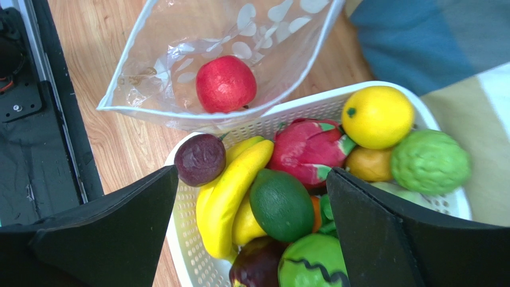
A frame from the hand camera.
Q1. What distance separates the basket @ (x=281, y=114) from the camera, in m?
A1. 0.334 metres

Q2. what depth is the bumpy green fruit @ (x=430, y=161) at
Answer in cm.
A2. 26.8 centimetres

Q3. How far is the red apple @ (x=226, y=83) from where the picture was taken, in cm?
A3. 30.7 centimetres

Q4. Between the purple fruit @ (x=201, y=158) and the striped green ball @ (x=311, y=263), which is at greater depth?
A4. the purple fruit

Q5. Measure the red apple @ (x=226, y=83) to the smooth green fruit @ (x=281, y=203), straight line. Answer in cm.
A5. 15.3 centimetres

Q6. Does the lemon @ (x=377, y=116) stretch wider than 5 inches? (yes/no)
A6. no

